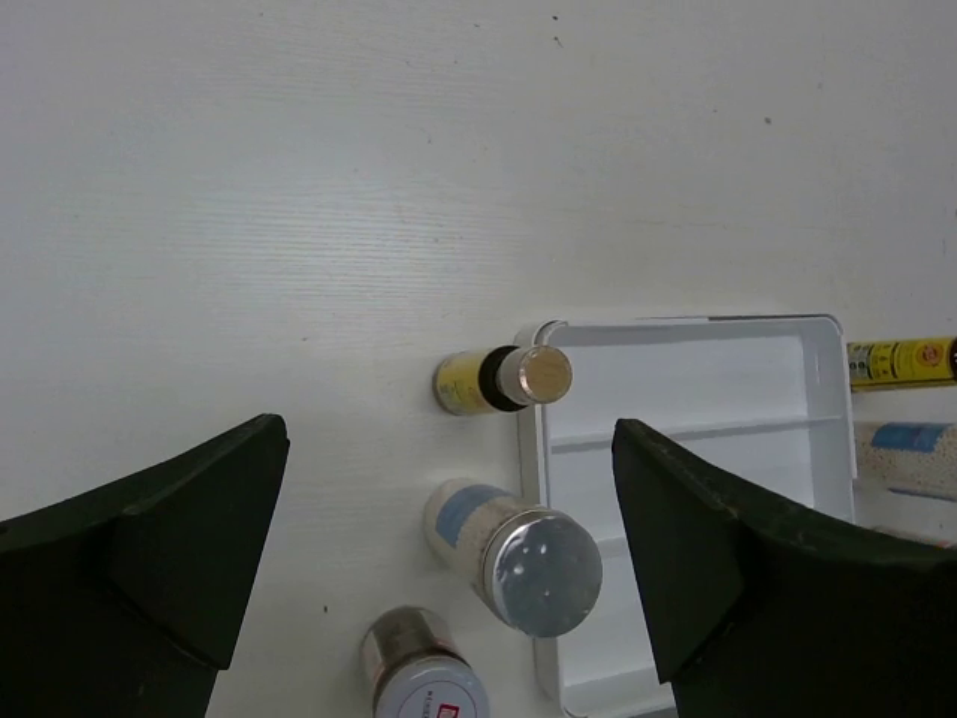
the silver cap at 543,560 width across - 58 mm
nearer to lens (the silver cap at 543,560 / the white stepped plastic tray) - The silver cap
